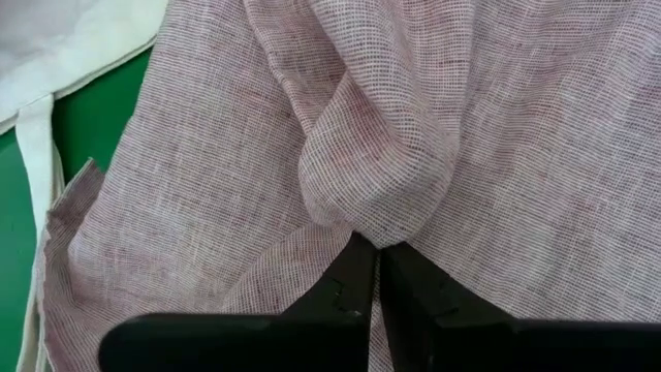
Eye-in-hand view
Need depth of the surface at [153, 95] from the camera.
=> 15.7 cm
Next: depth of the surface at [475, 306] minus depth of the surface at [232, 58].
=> -8.7 cm
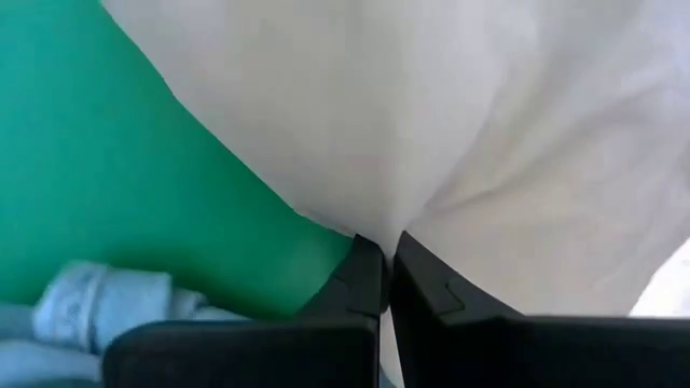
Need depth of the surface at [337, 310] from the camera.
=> 6.1 cm
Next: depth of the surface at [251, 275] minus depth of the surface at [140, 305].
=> 3.5 cm
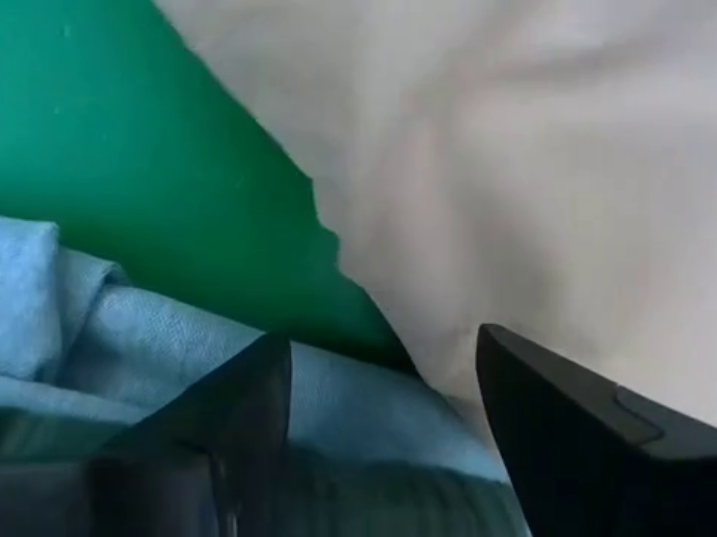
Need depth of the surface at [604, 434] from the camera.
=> 6.2 cm
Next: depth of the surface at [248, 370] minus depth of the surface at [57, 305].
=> -3.2 cm
